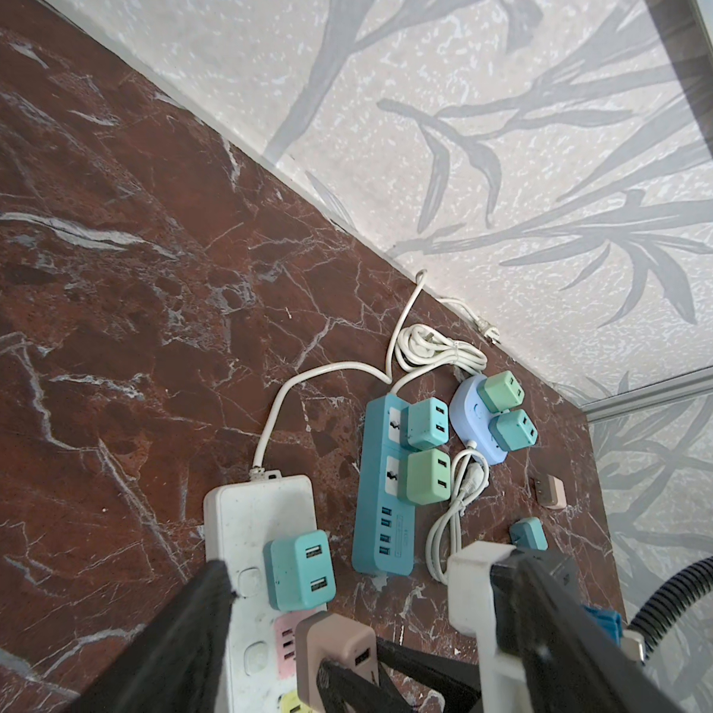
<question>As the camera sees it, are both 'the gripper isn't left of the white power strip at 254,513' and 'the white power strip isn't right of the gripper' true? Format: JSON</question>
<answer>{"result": "yes"}</answer>
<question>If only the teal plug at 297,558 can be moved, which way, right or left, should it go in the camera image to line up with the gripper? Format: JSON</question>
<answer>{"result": "right"}</answer>
